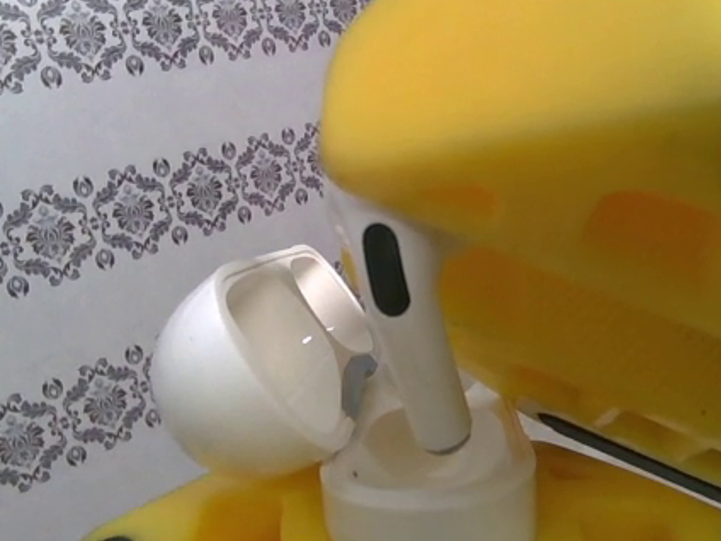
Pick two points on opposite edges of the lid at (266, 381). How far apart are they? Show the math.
Actual span ≈ 2.5 cm
Edge pixels: (236, 262), (289, 471)
Span in the image = √((289 − 236)² + (471 − 262)²) = 216 px
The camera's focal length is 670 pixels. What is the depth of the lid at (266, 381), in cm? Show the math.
Distance from the camera = focal length × actual span / span in the image = 670 × 2.5 / 216 = 7.8 cm
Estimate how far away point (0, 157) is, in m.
0.45
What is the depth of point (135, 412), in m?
0.52
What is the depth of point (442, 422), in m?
0.06
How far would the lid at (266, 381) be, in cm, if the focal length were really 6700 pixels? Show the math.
Distance from the camera = focal length × actual span / span in the image = 6700 × 2.5 / 216 = 77.5 cm
